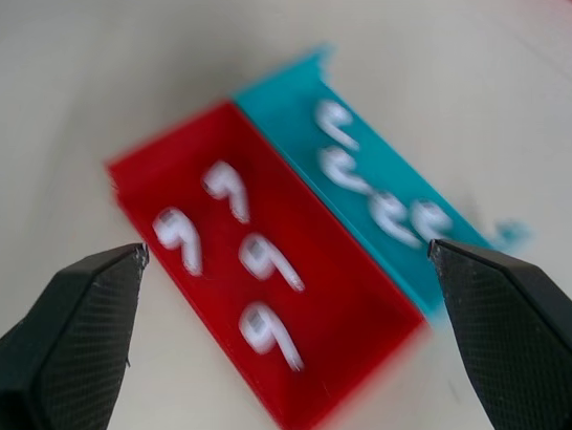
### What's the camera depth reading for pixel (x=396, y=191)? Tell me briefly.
Depth: 23.8 cm.

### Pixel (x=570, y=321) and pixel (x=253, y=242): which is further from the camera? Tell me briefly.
My answer is pixel (x=253, y=242).

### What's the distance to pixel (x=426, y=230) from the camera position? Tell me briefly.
22.9 cm, roughly.

